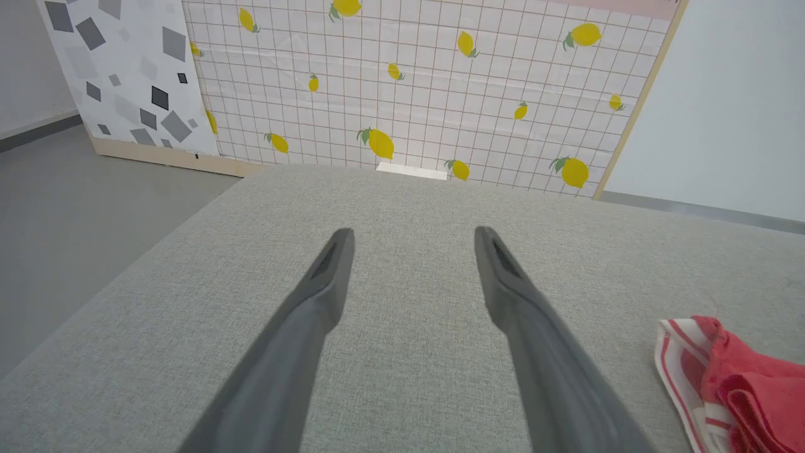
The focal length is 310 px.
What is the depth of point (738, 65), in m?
0.845
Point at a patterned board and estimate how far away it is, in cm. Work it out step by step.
Location: (479, 89)
Edge pixels: (203, 98), (638, 98)
Size in the image = 638 - 203 = 435 px
Actual size ≈ 126.4 cm
Distance from the camera = focal length × actual size / size in the image = 310 × 126.4 / 435 = 90.1 cm
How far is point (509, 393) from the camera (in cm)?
19.7
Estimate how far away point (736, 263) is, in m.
0.327
